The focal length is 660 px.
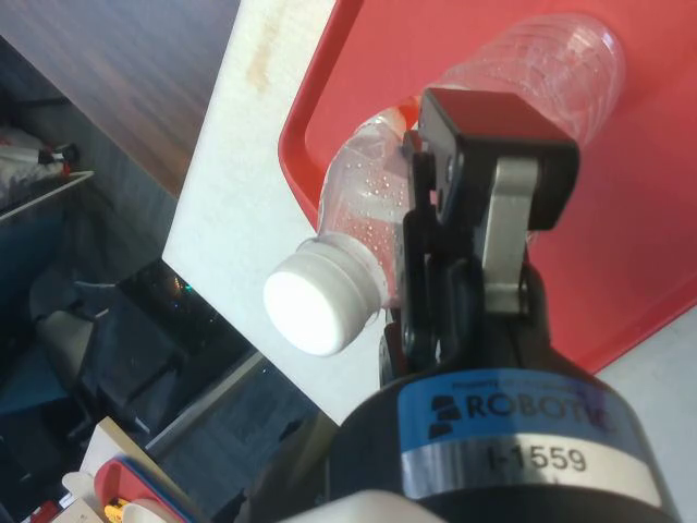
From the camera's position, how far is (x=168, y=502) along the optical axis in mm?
1122

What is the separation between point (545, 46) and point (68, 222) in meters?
2.349

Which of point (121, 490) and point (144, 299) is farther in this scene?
point (144, 299)

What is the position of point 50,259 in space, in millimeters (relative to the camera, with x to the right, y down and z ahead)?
(-908, -40, 2025)

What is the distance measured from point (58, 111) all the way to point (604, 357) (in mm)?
2025

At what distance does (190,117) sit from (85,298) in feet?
7.343

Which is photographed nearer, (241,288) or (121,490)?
(241,288)

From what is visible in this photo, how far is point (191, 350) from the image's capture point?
1429mm

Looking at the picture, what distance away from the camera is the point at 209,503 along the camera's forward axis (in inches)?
119.00

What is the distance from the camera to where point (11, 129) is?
215.9 cm

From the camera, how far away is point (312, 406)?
2.132 meters

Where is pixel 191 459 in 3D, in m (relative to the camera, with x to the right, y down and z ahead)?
(-0.686, 0.802, 2.874)

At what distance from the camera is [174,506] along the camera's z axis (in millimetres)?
1119

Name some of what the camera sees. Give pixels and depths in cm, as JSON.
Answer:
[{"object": "bottle", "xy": [370, 208], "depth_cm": 21.3}]

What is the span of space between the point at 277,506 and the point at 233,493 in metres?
1.335

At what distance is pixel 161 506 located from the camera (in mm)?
1145

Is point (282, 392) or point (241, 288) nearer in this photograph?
point (241, 288)

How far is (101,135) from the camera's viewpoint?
198.1 cm
